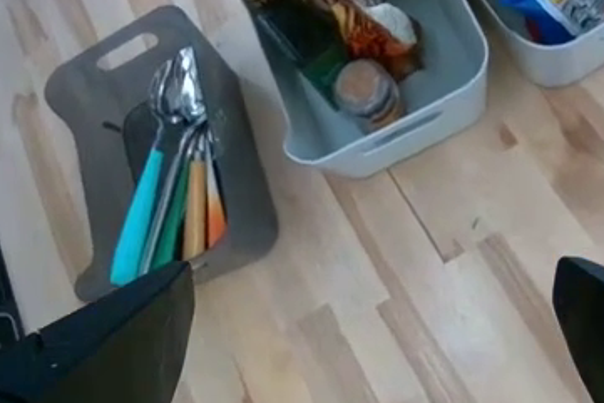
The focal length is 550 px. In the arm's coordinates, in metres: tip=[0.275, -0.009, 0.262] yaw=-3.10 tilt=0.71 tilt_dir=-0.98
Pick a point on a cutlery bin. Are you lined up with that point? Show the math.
Cutlery bin: pixel (169, 141)
Going straight down, the gripper lands at: (525, 315)
Error right in the picture ≈ -0.263 m
Error up in the picture ≈ 0.140 m
Picture right, in the arm's axes = (cos(yaw), sin(yaw)) = (cos(-3.10), sin(-3.10)) = (-0.999, -0.042)
Picture up, in the arm's axes = (-sin(yaw), cos(yaw)) = (0.042, -0.999)
Move = error right × picture right + error up × picture up = -0.263 × (-0.999, -0.042) + 0.140 × (0.042, -0.999) = (0.269, -0.129) m
New position = tip + move = (0.275, -0.009) + (0.269, -0.129) = (0.544, -0.138) m
Distance to move = √(0.269² + (-0.129)²) = 0.298 m
Lined up (within 0.02 m)? 0.298 ≥ 0.02, so no
